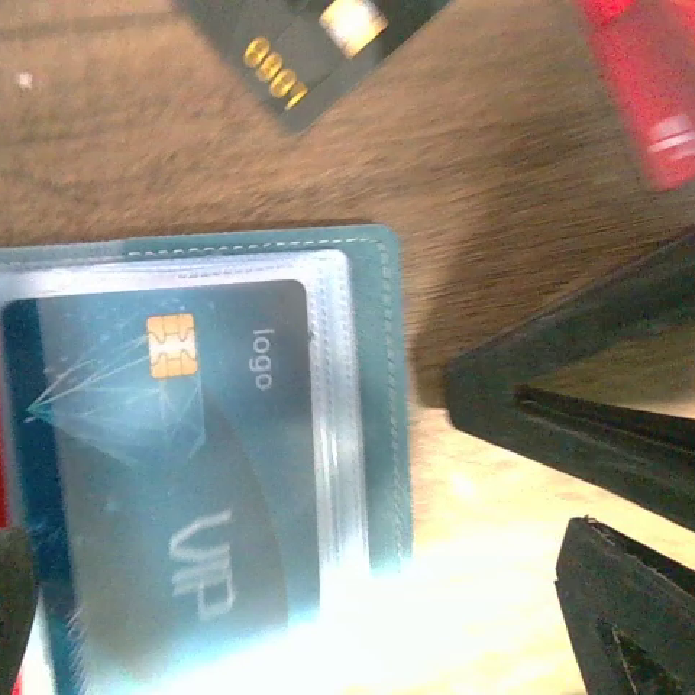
What direction, left or right, puts the gripper in line with the bright blue credit card near (164, 435)? Hmm, left.
my fingertips and the red credit card near (672, 57): how far apart? Round it. approx 0.14 metres
remaining TCP advance to the bright blue credit card near (164, 435)? Round it. Looks like 0.03 metres.
The black card near (298, 51) — how much sideways and how much up or down to line up? Round it. Approximately 0.00 metres right and 0.08 metres up.
